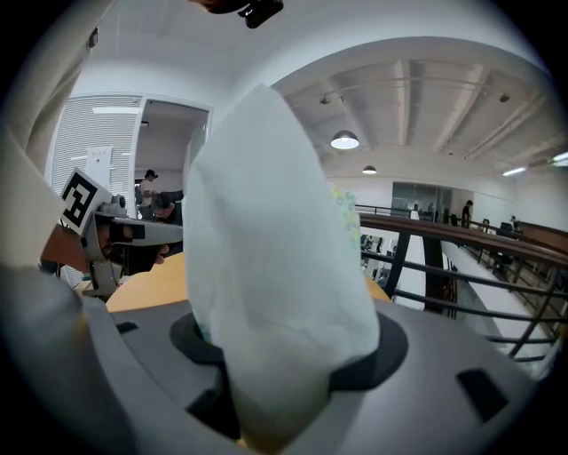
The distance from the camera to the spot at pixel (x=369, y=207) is 4.64 m.
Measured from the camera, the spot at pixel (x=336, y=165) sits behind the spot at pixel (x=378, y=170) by 0.92 m.
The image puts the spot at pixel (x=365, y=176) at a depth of 4.45 m.
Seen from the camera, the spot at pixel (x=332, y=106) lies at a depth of 2.32 m.
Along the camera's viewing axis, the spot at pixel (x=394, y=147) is 3.48 m out.
